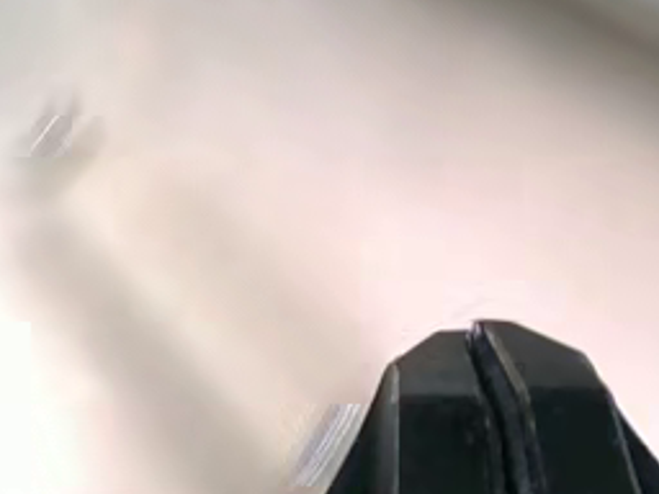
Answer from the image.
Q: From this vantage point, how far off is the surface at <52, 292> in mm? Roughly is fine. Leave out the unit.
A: 215
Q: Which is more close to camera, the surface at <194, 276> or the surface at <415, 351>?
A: surface at <415, 351>
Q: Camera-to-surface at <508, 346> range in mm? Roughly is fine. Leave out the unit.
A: 82
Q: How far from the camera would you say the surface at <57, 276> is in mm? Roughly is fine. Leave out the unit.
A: 218
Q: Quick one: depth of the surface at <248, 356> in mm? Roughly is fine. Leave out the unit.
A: 192
